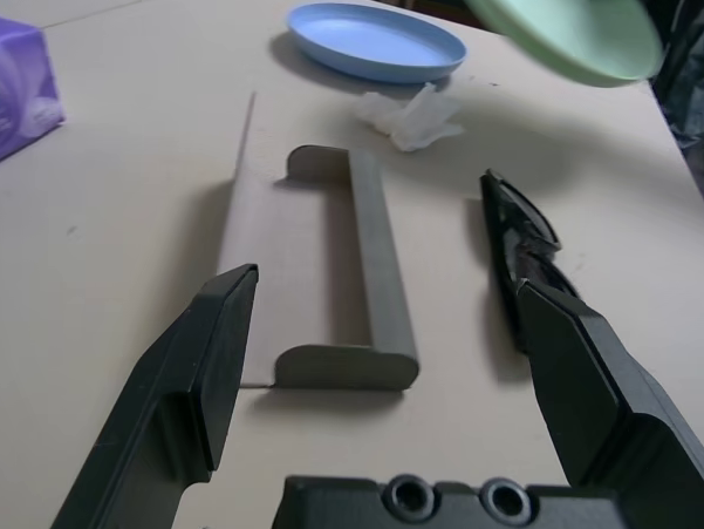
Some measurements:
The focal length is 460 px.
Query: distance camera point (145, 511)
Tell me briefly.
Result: Depth: 7.0 centimeters.
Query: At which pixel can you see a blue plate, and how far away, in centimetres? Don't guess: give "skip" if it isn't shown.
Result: (377, 41), 51.8 centimeters
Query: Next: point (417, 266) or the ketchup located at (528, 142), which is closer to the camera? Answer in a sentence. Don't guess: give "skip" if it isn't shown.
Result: skip
